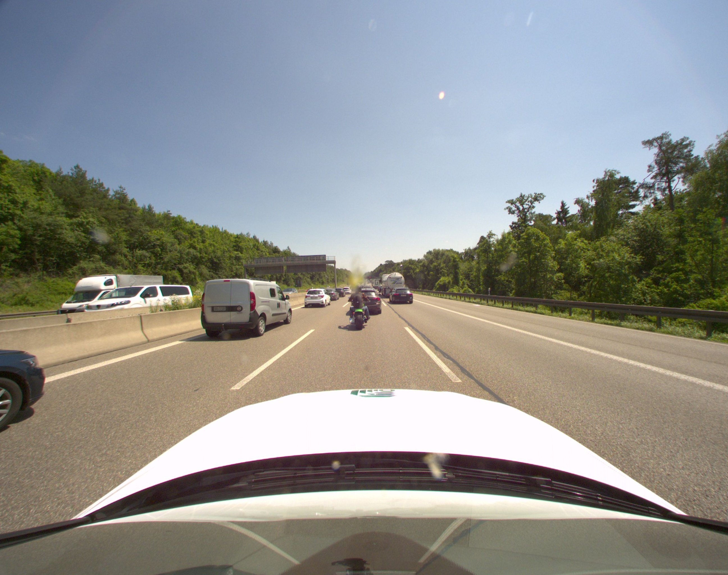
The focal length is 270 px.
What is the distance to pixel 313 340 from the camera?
793cm

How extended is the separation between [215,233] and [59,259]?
124 ft

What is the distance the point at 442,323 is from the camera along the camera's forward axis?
37.0 ft

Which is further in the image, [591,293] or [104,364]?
[591,293]

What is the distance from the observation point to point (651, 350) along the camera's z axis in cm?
614

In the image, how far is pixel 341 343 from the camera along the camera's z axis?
7.48m

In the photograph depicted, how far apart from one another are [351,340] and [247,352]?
2685 millimetres

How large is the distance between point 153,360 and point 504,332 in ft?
31.3

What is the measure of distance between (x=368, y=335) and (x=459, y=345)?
2.90 metres

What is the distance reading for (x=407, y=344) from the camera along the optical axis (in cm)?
718

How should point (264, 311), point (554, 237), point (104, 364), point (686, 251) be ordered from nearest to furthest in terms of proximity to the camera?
point (104, 364)
point (264, 311)
point (686, 251)
point (554, 237)

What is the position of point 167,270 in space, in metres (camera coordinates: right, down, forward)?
(-34.62, -2.60, 46.82)

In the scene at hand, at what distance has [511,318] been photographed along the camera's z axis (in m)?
12.6

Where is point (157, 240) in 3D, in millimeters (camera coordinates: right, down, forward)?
(-37208, -7920, 47886)

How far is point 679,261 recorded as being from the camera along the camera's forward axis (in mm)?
19174

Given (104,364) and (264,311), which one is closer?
(104,364)

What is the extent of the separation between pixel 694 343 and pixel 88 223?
172ft

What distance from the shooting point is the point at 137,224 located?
45301 millimetres

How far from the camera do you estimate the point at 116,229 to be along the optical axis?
40535mm

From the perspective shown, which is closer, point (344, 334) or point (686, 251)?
point (344, 334)

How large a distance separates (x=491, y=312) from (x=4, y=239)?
41651 mm

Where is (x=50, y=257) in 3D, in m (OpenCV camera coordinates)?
(-37.51, -3.36, 32.12)

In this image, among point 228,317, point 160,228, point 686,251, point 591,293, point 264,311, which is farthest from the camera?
point 160,228
